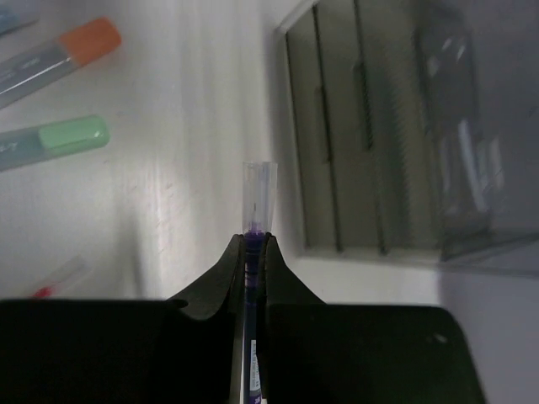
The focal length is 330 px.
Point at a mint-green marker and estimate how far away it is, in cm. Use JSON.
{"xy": [32, 145], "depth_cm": 22.6}
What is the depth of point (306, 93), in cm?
33.4
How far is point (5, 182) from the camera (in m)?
0.229
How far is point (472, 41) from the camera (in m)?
0.355
